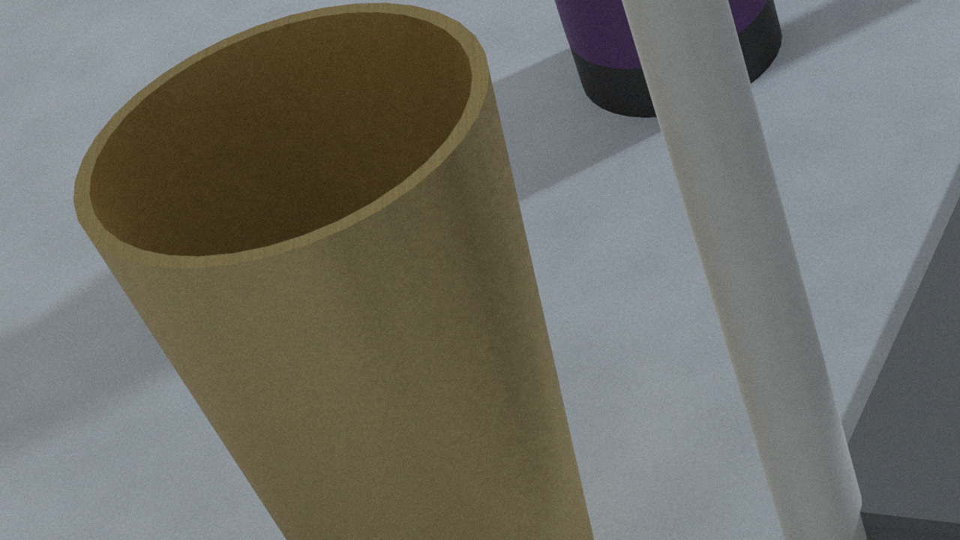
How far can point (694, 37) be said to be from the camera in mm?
354

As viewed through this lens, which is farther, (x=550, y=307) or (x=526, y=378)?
(x=550, y=307)

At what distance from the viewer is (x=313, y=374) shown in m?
0.38

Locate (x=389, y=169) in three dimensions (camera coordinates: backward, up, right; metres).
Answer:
(-0.435, 0.019, -0.017)

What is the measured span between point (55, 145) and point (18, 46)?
0.07 metres

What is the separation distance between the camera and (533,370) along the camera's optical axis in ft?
1.34

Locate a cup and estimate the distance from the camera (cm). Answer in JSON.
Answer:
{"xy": [358, 314], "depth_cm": 37.4}

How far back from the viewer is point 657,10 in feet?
1.15

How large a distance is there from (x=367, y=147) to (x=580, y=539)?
3.38 inches

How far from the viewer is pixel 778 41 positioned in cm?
57.4

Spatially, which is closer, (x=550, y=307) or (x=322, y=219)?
(x=322, y=219)

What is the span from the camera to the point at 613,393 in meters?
0.49

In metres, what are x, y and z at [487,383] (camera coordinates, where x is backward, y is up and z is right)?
(-0.398, -0.020, 0.001)

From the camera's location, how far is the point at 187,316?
0.38 metres

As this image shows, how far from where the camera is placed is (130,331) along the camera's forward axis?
1.843 feet

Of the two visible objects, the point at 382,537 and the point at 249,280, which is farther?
the point at 382,537

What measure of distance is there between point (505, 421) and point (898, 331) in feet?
0.31
